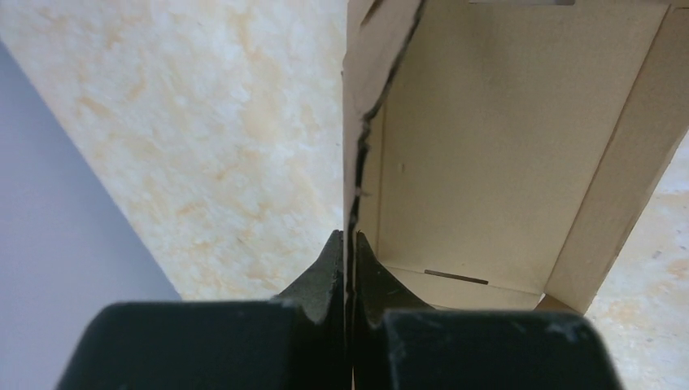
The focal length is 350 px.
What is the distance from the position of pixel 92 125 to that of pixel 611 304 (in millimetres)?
582

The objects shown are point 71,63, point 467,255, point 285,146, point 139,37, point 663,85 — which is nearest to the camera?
point 663,85

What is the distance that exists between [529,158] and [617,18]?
3.25 inches

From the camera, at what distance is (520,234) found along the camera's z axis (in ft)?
0.811

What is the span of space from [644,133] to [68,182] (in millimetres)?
659

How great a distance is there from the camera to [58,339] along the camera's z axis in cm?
46.6

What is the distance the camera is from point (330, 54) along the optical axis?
0.260 meters

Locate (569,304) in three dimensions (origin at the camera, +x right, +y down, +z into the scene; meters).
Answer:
(0.167, 0.081, 0.255)

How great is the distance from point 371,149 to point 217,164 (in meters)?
0.205

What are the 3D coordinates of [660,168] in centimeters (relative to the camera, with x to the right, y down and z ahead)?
(17.8, -1.5, 19.3)

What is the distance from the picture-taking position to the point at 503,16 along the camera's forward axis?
183mm

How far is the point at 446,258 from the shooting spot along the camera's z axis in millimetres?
274

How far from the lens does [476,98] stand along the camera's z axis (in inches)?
8.15

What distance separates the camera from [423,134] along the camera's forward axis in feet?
0.739

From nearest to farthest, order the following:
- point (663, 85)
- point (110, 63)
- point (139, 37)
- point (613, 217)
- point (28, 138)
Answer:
point (663, 85) < point (613, 217) < point (139, 37) < point (110, 63) < point (28, 138)

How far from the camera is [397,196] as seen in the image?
0.830 feet

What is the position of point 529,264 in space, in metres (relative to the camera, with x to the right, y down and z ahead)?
(0.137, 0.051, 0.257)

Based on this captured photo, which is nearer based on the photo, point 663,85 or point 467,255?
point 663,85

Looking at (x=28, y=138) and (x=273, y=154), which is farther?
(x=28, y=138)

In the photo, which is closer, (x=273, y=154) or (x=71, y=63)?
(x=273, y=154)

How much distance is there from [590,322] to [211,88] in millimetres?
372

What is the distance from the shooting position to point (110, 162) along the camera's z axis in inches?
18.66

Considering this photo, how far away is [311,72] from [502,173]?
159mm
